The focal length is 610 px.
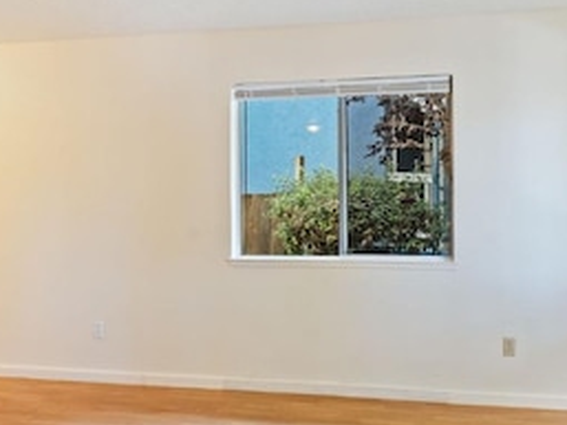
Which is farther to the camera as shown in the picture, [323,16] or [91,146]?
[91,146]

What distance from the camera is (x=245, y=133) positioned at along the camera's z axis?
4367 mm

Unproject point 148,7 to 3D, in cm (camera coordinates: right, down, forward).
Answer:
(-77, -123, 385)

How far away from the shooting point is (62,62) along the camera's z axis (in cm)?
470

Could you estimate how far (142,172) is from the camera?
4.52 metres

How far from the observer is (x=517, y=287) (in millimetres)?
3609

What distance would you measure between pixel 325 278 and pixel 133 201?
1.49m

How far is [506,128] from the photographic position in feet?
11.9

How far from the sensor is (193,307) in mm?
4406

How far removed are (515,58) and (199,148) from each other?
219cm

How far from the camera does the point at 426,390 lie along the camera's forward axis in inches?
150

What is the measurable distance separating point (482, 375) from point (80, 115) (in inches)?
130

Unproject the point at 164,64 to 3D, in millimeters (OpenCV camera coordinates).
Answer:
(-782, -1025, 4450)

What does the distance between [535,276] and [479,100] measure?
1.15m

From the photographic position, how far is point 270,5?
3702mm

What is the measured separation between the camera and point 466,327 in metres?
3.72

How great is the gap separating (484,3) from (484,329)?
6.53 feet

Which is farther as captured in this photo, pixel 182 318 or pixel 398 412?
pixel 182 318

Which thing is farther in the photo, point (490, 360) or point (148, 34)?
point (148, 34)

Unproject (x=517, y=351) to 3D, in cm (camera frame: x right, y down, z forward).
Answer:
(146, 87, 361)

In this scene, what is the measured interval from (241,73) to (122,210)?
129cm
